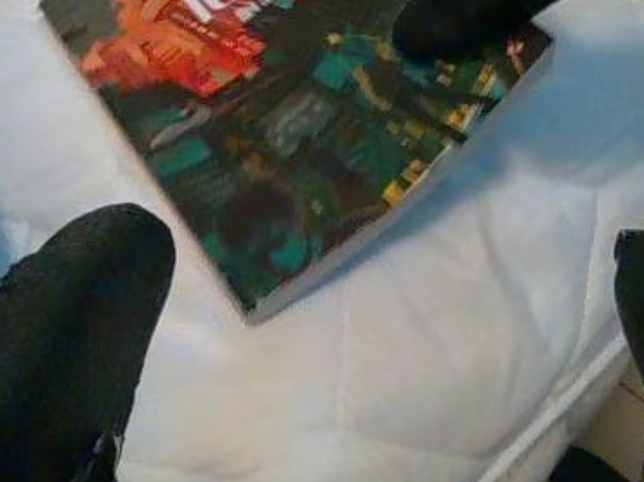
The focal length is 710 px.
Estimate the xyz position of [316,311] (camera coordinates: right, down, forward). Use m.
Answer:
(-0.002, 0.027, 0.277)

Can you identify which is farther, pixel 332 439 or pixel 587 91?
pixel 587 91

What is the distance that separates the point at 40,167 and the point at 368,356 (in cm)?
16.4

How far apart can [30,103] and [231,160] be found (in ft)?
0.347

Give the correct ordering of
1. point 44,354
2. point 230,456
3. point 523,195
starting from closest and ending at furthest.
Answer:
point 44,354 → point 230,456 → point 523,195

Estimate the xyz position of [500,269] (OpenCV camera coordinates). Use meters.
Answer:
(0.077, 0.012, 0.301)

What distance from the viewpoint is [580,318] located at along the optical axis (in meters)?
0.315

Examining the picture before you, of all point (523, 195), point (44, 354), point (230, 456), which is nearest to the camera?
point (44, 354)

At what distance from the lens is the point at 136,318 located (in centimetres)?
9.0

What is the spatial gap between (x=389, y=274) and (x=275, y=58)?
11.1cm

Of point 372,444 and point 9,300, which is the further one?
point 372,444

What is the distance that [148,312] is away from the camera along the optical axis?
0.095 meters

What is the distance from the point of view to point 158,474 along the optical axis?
0.250 meters

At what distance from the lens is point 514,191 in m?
0.309

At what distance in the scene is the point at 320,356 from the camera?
10.69 inches

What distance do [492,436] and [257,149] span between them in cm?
15.5

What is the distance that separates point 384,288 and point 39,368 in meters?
0.223

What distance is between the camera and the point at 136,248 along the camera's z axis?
90 mm

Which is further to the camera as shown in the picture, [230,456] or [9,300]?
[230,456]

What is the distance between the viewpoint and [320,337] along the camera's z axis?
0.274 m

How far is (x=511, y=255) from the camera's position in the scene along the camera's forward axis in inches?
11.96

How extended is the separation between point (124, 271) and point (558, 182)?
268mm

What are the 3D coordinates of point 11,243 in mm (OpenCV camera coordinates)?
(-128, 1, 292)
